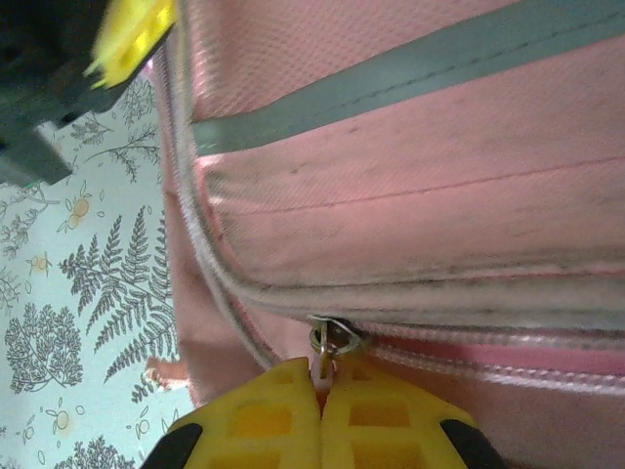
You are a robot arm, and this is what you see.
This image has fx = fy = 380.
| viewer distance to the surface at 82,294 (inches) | 9 |
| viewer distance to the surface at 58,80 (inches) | 3 |
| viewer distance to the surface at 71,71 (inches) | 3 |
